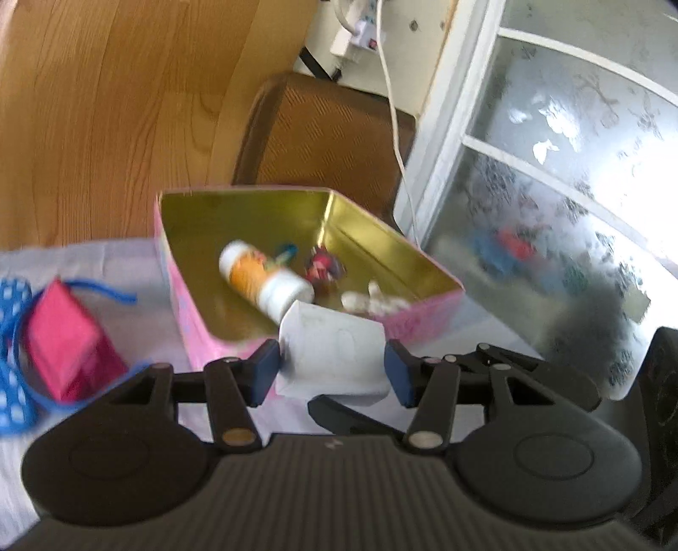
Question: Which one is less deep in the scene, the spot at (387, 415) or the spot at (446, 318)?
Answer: The spot at (387, 415) is closer to the camera.

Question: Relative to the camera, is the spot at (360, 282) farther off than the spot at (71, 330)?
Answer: Yes

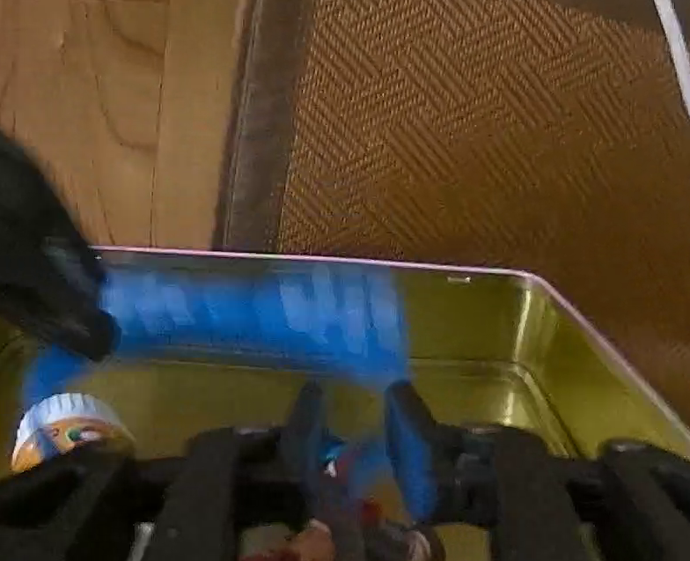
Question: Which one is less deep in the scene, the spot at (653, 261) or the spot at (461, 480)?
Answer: The spot at (461, 480) is closer to the camera.

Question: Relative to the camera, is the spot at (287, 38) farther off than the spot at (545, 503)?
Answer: Yes

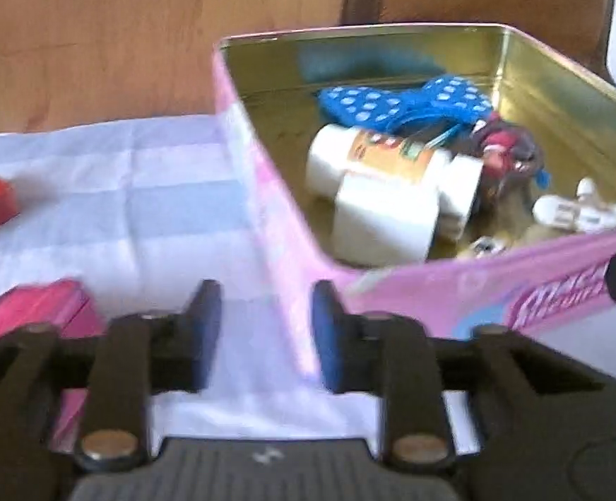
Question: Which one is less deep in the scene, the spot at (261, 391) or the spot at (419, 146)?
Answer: The spot at (261, 391) is closer to the camera.

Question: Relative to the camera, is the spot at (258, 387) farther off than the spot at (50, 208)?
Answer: No

